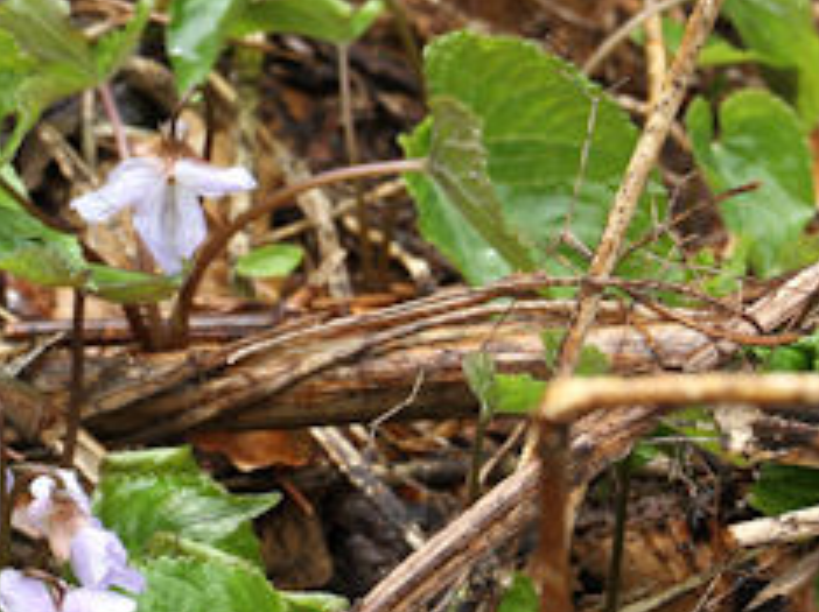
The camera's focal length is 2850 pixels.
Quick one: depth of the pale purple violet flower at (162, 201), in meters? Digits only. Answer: 0.314
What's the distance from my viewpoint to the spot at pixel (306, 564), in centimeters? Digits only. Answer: 34.7
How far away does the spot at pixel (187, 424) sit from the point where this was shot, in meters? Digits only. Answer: 0.338
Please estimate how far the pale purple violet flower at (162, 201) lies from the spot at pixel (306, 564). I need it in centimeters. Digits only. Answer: 5.8
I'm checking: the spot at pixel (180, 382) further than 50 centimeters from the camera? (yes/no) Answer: no
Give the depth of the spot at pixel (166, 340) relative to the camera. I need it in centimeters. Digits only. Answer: 34.2
